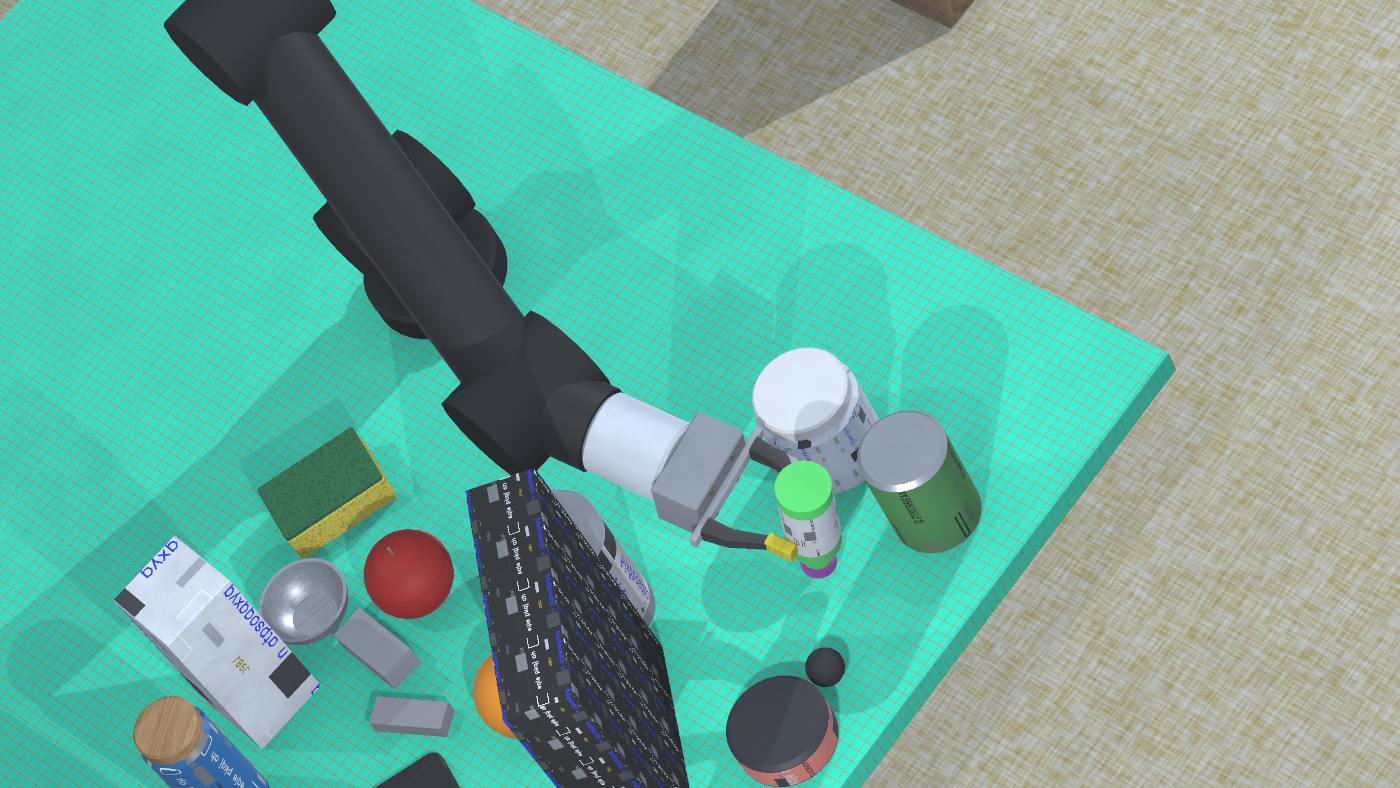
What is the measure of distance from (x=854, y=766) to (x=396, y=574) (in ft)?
1.402

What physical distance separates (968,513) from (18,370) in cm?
94.4

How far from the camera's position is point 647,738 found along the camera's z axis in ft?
10.796

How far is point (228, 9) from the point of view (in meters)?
3.390

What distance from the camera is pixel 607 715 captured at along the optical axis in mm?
3184

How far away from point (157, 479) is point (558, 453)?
47.3cm

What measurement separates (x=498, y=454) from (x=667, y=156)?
16.07 inches

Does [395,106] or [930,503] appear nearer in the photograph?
[930,503]

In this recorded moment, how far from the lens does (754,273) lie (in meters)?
3.621

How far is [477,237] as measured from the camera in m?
3.694

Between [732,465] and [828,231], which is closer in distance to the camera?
[732,465]

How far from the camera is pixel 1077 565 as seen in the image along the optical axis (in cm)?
436.7

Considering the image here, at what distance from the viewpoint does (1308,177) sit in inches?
177.92

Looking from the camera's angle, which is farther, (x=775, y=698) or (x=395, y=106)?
(x=395, y=106)

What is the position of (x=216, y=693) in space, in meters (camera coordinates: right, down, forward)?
(-0.393, 0.243, 3.456)

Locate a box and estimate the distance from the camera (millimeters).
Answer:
[570,647], 3139 millimeters

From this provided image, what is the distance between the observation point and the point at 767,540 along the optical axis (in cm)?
335.2

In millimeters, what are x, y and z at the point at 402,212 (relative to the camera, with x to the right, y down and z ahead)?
(-238, -145, 3406)
